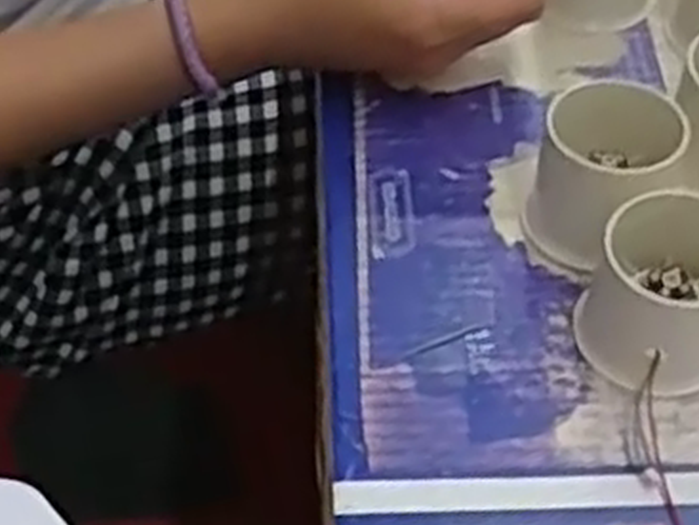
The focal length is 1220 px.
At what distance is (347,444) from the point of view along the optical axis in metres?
0.42

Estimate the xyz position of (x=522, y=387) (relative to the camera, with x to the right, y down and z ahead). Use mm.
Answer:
(62, 45, 440)

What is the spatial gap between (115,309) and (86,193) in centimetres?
7.1

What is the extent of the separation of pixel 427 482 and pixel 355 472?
2.5 centimetres

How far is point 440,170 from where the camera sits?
0.51 metres

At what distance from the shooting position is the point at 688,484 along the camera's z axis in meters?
0.42

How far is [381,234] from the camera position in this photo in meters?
0.49

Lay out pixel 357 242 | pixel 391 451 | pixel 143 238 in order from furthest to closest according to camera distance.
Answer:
pixel 143 238, pixel 357 242, pixel 391 451

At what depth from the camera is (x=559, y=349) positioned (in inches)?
17.75

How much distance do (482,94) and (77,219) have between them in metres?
0.25

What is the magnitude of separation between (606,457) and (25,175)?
0.36 meters

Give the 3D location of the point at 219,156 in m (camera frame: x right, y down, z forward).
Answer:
(-0.072, -0.058, 0.676)

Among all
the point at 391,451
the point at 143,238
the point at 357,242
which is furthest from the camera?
the point at 143,238

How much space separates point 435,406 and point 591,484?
0.06 m

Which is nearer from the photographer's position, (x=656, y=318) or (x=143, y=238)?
(x=656, y=318)

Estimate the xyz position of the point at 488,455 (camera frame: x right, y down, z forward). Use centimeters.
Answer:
(4.8, 6.7, 42.1)

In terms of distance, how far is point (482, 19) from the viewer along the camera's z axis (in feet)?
1.61

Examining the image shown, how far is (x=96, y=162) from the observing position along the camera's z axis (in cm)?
65.7

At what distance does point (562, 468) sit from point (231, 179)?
315 millimetres

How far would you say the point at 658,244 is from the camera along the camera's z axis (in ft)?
1.45

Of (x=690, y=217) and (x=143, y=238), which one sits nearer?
(x=690, y=217)

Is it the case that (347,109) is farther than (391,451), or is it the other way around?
(347,109)

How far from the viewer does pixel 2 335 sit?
681mm
